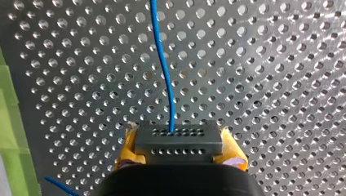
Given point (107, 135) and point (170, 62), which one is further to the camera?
point (107, 135)

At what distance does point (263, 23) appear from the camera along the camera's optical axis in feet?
0.798

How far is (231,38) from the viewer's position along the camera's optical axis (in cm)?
25.1

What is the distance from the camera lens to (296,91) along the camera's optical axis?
26.9 cm

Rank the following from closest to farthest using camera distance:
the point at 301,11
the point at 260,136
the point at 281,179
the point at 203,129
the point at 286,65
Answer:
the point at 203,129
the point at 301,11
the point at 286,65
the point at 260,136
the point at 281,179

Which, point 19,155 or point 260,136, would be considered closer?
point 260,136

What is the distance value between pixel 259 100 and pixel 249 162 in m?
0.084

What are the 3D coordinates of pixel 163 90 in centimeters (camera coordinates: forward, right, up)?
(27.7, -1.2, 1.6)

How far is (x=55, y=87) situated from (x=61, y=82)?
0.034 feet

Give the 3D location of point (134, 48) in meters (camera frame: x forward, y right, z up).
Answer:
(0.261, -0.042, 0.060)

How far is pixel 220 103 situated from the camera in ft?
0.924

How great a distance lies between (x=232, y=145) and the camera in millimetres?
121

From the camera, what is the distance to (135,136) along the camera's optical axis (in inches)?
4.87

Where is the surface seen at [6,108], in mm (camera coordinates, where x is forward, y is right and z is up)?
(292, -199, -5)

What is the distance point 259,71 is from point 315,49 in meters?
0.057

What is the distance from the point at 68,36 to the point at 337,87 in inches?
11.45

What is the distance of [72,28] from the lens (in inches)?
9.94

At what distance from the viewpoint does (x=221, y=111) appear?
0.282 meters

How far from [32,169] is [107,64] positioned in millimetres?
182

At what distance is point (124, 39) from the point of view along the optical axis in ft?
0.841

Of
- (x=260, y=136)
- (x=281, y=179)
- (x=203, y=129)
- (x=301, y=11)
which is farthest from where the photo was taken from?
(x=281, y=179)

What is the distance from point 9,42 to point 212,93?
224 millimetres

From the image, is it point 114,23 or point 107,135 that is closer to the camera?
point 114,23
